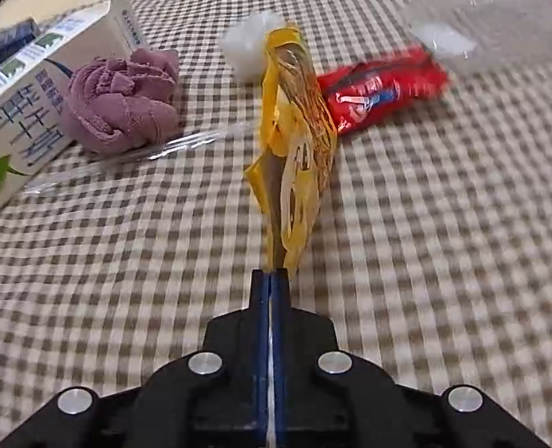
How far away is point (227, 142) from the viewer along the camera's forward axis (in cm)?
26.8

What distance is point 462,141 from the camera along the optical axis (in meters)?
0.235

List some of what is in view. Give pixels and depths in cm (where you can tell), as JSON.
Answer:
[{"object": "yellow wrapper", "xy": [292, 146]}, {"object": "red wrapper", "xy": [382, 84], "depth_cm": 25.3}, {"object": "clear plastic tray", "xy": [481, 17]}, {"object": "white crumpled wad", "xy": [249, 44], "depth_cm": 28.5}, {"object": "purple balled-up cloth", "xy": [123, 97], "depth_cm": 25.4}, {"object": "white milk carton", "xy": [15, 127], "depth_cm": 25.4}]

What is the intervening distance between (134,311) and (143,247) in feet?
0.130

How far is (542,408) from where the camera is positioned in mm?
135

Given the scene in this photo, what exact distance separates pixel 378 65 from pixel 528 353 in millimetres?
206

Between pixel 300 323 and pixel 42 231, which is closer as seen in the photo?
pixel 300 323

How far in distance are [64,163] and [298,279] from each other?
8.09 inches

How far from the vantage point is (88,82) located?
0.826 ft

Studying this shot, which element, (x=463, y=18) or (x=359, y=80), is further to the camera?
(x=463, y=18)

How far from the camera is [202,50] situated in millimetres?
359

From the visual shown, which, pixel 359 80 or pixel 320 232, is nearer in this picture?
pixel 320 232

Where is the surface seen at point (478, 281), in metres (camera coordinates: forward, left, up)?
(0.179, -0.094, -0.029)

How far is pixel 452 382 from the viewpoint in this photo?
0.153 meters

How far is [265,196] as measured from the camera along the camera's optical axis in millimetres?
130

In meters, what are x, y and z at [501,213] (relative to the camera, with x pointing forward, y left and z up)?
(0.198, -0.119, 0.003)

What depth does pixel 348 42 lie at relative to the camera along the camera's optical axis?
323 mm
